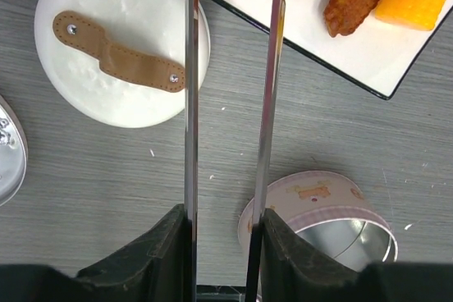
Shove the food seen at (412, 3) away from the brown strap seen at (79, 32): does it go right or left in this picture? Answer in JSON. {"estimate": "right"}
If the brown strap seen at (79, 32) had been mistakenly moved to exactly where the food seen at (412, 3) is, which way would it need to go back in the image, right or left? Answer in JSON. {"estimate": "left"}
